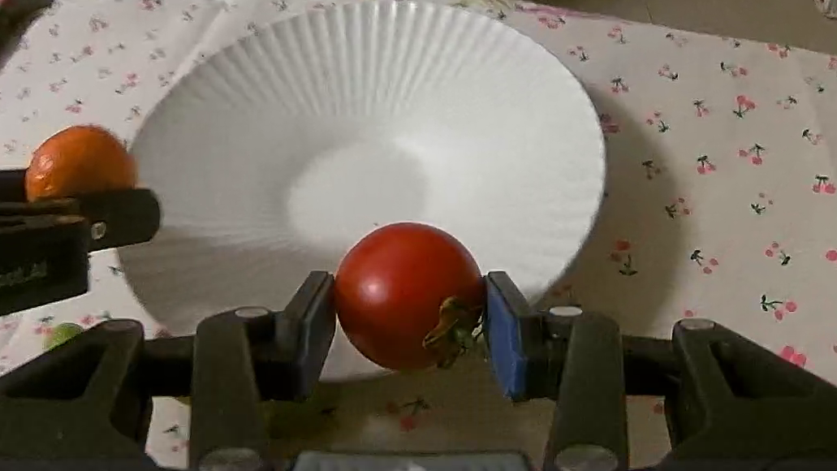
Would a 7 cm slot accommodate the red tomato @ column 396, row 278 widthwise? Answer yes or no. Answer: Yes
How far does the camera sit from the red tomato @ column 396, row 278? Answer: 12.8 cm
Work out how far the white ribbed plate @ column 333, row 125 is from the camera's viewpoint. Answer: 30.3 cm
